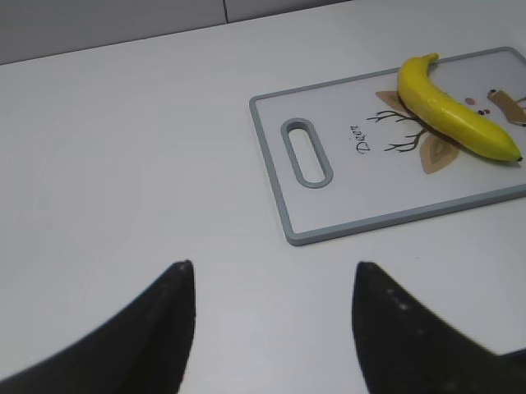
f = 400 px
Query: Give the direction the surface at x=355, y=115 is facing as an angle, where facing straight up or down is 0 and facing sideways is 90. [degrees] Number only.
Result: 0
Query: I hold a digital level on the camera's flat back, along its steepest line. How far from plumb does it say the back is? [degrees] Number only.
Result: 52
